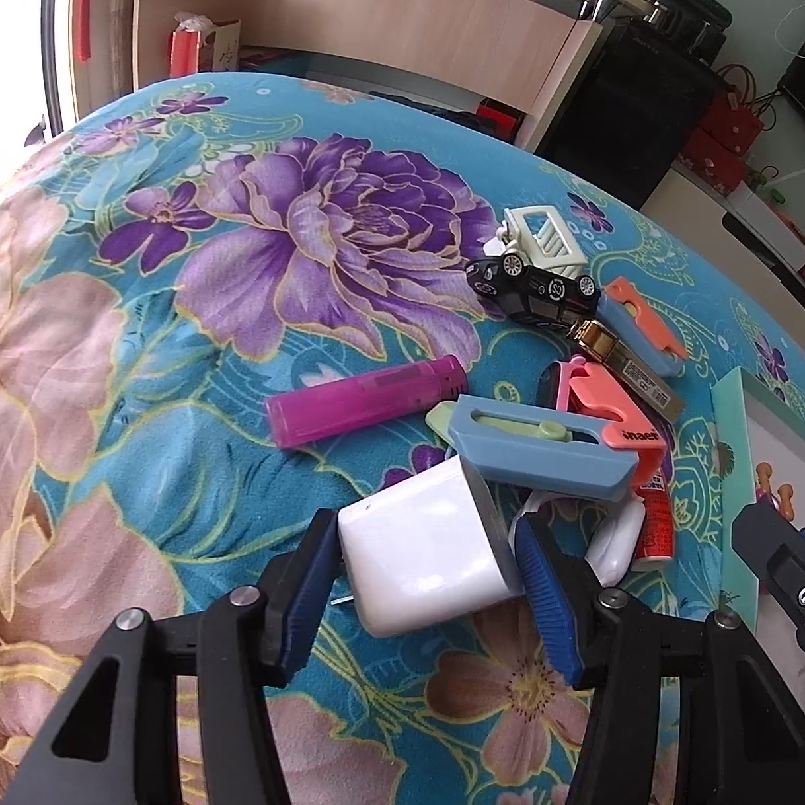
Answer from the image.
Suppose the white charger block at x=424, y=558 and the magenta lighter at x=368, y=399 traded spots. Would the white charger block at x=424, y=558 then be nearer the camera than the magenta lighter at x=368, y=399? no
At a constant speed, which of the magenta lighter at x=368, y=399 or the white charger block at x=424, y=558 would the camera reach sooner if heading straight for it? the white charger block
